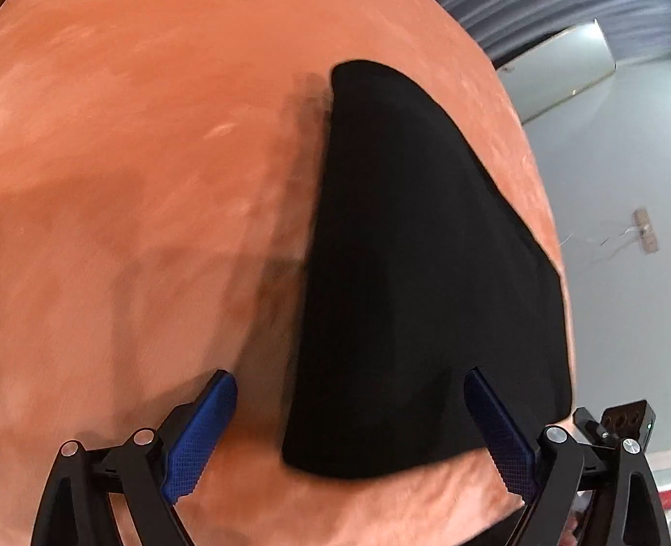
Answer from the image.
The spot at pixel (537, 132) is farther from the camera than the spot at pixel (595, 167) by 399 mm.
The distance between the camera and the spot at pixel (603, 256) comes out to 959 mm.
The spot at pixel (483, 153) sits 326 mm from the camera.
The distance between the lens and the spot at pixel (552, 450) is 55 mm.
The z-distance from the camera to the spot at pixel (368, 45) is 230 mm.
